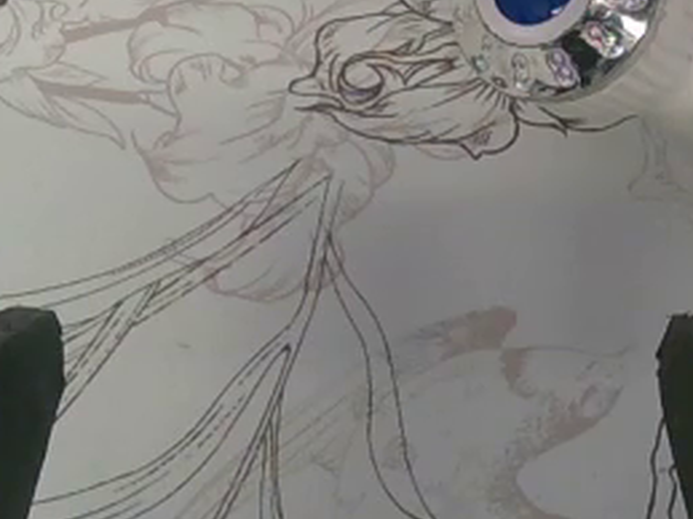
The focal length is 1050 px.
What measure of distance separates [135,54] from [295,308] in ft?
0.247

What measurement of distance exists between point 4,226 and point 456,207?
98 millimetres

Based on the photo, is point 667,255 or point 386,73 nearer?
point 667,255

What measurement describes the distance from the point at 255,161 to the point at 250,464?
67 mm

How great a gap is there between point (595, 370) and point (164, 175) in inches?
4.00

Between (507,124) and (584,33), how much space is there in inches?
2.82

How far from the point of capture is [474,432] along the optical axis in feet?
0.685

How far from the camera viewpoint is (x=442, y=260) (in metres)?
0.224

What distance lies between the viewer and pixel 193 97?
24.2 centimetres

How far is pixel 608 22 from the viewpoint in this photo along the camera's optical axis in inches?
6.49

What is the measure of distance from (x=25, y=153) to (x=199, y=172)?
0.131ft

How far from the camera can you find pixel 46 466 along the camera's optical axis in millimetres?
208

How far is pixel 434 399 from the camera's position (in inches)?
8.34

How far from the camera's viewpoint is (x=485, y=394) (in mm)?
212

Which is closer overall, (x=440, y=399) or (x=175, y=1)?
(x=440, y=399)

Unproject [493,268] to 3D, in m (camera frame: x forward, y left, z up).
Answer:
(0.223, -0.031, -0.002)

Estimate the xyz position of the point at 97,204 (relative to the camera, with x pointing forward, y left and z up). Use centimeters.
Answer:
(23.1, 5.4, 1.2)

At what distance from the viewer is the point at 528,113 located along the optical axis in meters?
0.238

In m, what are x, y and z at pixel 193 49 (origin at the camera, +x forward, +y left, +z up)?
(0.248, 0.036, 0.050)

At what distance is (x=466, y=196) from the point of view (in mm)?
230

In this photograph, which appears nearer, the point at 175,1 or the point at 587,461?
the point at 587,461

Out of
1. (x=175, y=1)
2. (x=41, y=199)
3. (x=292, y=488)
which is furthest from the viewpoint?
(x=175, y=1)

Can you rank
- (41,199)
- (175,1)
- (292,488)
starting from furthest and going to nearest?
(175,1) > (41,199) > (292,488)
